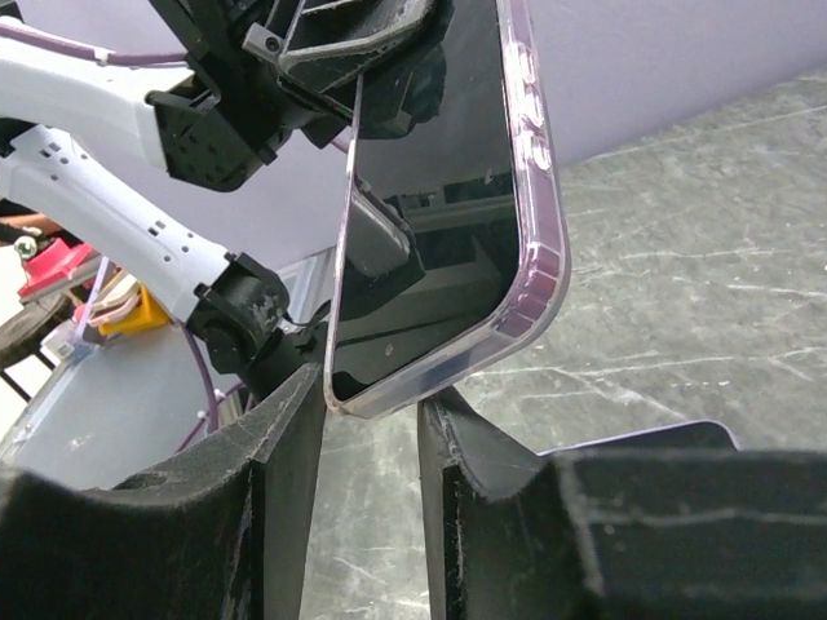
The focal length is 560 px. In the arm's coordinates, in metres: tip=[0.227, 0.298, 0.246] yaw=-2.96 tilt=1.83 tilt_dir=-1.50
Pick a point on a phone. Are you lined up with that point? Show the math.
Phone: at (451, 251)
Going straight down, the gripper lands at: (373, 377)
Offset right in the image ≈ 0.033 m
Offset up in the image ≈ -0.009 m (measured parallel to the ground, though from here the point appears above the landing spot)
Image right, in the arm's axes = (cos(yaw), sin(yaw)) = (cos(-2.96), sin(-2.96)) = (-0.984, -0.181)
Image up, in the arm's axes = (-sin(yaw), cos(yaw)) = (0.181, -0.984)
Move = offset right * image right + offset up * image up = 0.033 * (-0.984, -0.181) + (-0.009) * (0.181, -0.984) = (-0.034, 0.003) m
Goal = tip + move = (0.227, 0.298) + (-0.034, 0.003) = (0.193, 0.301) m
Length of the move = sqrt((-0.034)^2 + 0.003^2) = 0.034 m
Lined up (within 0.02 m)? 0.034 >= 0.02, so no
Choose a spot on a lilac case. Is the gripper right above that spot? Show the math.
Lilac case: at (523, 315)
Going straight down, the gripper lands at: (373, 377)
Offset right in the image ≈ 0.043 m
Offset up in the image ≈ -0.030 m (measured parallel to the ground, though from here the point appears above the landing spot)
Image right, in the arm's axes = (cos(yaw), sin(yaw)) = (cos(-2.96), sin(-2.96)) = (-0.984, -0.181)
Image up, in the arm's axes = (-sin(yaw), cos(yaw)) = (0.181, -0.984)
Move = offset right * image right + offset up * image up = 0.043 * (-0.984, -0.181) + (-0.030) * (0.181, -0.984) = (-0.048, 0.022) m
Goal = tip + move = (0.227, 0.298) + (-0.048, 0.022) = (0.179, 0.320) m
Length of the move = sqrt((-0.048)^2 + 0.022^2) = 0.053 m
Lined up (within 0.02 m)? 0.053 >= 0.02, so no
